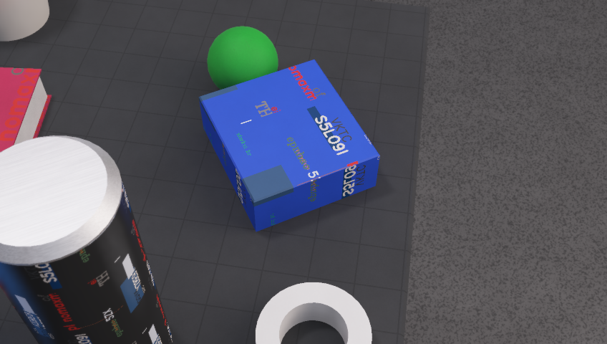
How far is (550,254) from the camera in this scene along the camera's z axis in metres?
1.16

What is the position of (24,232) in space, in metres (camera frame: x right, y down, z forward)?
(-0.089, 0.019, 0.230)

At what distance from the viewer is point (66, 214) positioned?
0.23m

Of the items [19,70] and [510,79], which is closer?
[19,70]

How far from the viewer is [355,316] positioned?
1.111ft

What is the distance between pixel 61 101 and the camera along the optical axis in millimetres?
446

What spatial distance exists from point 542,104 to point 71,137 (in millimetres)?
1231

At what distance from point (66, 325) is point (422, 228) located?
38.21 inches

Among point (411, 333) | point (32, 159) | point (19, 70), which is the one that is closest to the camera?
point (32, 159)

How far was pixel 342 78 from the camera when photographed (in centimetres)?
46.0

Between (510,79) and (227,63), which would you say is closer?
(227,63)

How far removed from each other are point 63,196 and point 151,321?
0.277 ft

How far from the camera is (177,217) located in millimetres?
394

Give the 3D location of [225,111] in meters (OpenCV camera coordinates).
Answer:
(-0.044, -0.034, 0.403)

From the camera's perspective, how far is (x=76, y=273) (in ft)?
0.78

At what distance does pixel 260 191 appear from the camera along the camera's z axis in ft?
1.21

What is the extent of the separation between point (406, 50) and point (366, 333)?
0.702ft
